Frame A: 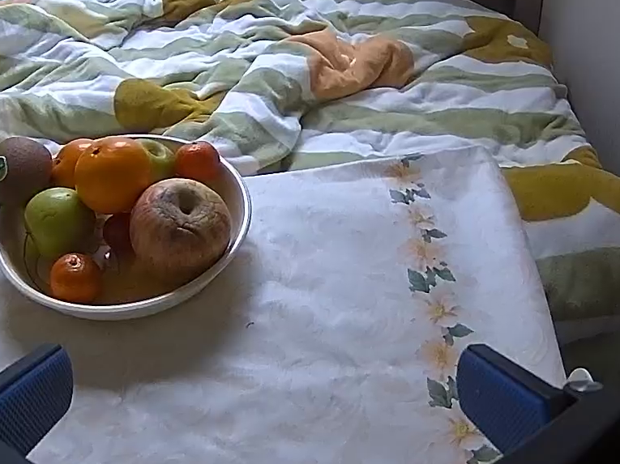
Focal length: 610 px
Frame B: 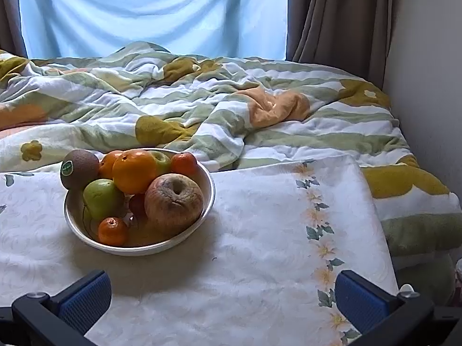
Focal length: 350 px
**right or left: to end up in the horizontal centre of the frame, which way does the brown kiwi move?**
right

